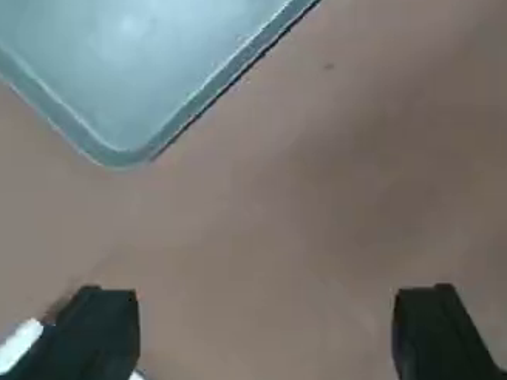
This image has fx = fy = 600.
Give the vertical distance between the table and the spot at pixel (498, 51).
About 0.0 inches.
